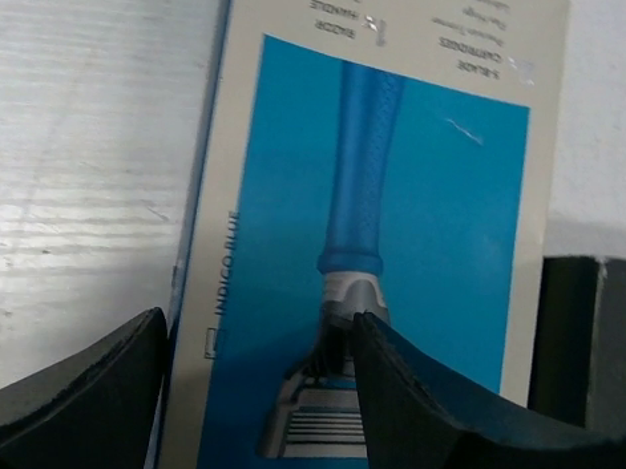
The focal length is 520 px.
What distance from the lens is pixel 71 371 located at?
3.67 inches

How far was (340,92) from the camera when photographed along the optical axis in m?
0.154

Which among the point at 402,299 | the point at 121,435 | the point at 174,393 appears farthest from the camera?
the point at 402,299

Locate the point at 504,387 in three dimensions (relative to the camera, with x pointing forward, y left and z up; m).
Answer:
(0.162, -0.059, -0.047)

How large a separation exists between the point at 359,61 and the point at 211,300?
0.268 feet

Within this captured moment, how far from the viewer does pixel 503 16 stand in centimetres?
17.3

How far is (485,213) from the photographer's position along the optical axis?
166mm

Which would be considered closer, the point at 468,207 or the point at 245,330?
the point at 245,330

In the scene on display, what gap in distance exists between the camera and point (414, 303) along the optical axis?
0.155 m

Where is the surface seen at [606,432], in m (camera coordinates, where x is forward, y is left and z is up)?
(0.150, -0.083, -0.056)

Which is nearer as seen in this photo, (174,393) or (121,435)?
(121,435)

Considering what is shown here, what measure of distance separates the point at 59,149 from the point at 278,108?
70 millimetres

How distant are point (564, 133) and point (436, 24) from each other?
0.294 ft

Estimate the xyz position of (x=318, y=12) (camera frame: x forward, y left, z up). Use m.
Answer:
(0.155, -0.001, 0.064)

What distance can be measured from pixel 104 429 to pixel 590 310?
0.437ft

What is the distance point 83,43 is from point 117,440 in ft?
0.408

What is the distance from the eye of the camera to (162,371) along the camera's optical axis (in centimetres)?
13.8

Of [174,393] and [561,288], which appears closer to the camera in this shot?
[174,393]

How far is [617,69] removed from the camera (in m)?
0.234

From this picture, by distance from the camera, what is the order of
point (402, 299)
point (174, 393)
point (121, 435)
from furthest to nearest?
point (402, 299), point (174, 393), point (121, 435)

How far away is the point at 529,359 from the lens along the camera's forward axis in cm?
16.5

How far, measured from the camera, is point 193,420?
13.2 centimetres

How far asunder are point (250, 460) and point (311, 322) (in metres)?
0.040
